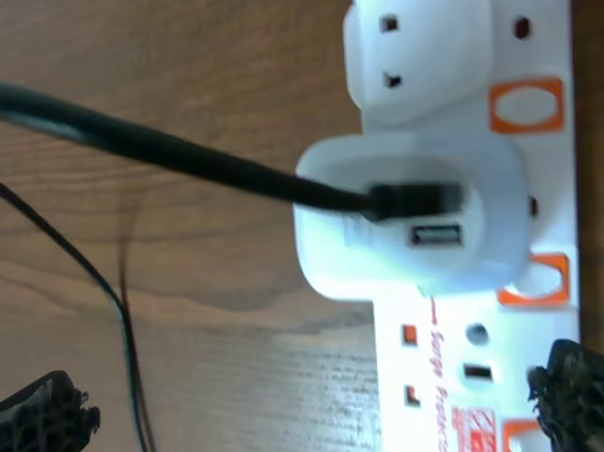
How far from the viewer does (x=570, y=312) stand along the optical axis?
0.146m

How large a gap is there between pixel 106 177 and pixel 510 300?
0.713 ft

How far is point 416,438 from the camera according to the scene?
166 millimetres

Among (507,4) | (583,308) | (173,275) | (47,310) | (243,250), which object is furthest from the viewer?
(47,310)

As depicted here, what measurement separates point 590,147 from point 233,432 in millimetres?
204

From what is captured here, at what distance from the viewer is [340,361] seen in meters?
0.205

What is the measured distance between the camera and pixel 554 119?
0.141m

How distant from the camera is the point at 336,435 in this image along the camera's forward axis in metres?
0.210

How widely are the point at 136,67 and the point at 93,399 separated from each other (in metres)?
0.202

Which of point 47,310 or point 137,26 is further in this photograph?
point 47,310

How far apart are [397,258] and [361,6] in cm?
8.9

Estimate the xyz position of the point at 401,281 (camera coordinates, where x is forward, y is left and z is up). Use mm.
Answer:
(131, -28, -16)

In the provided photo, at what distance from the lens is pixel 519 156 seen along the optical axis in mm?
122

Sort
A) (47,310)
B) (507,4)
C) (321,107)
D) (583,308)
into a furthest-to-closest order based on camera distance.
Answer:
(47,310)
(321,107)
(583,308)
(507,4)

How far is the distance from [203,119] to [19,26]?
0.158 metres

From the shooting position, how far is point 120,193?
258mm

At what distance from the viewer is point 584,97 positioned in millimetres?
155

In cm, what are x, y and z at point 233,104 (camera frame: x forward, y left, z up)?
(21.9, 3.3, 5.7)

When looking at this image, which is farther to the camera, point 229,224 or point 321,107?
point 229,224

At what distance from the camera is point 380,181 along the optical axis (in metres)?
0.129

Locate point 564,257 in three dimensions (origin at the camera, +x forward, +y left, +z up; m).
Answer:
(0.145, -0.082, -0.010)

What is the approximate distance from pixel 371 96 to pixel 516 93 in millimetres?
45
